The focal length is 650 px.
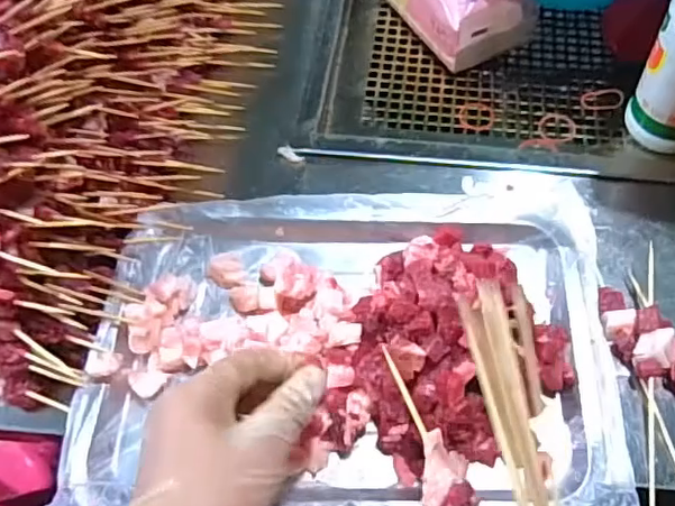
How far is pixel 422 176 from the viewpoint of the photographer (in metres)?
0.481

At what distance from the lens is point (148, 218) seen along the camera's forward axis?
460 millimetres

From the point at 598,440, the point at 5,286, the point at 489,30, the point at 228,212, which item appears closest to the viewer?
the point at 598,440

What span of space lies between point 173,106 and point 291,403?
0.281 meters

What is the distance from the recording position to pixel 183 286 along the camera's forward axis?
0.437m

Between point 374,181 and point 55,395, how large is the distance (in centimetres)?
24.8

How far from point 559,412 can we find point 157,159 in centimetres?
32.8

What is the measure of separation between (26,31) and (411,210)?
0.252 metres

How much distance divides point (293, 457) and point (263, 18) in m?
0.377

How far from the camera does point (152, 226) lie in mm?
456

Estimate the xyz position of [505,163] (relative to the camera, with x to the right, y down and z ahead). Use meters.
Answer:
(0.130, -0.068, 0.477)

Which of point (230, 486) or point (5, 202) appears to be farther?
point (5, 202)

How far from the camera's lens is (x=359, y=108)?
54.4 cm

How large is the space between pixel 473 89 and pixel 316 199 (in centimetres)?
19.5

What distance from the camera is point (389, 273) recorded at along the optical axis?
421 mm

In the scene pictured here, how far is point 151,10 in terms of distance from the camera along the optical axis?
514 mm

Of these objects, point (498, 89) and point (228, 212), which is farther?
point (498, 89)

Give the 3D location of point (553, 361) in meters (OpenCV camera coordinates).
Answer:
(0.135, 0.068, 0.385)

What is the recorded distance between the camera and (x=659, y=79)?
453 millimetres

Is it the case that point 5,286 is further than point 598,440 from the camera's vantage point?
Yes

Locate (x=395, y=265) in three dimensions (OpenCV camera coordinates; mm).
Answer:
(40, 8, 418)

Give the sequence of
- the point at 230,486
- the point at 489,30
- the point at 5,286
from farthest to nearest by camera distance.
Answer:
the point at 489,30
the point at 5,286
the point at 230,486

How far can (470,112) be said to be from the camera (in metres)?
0.536
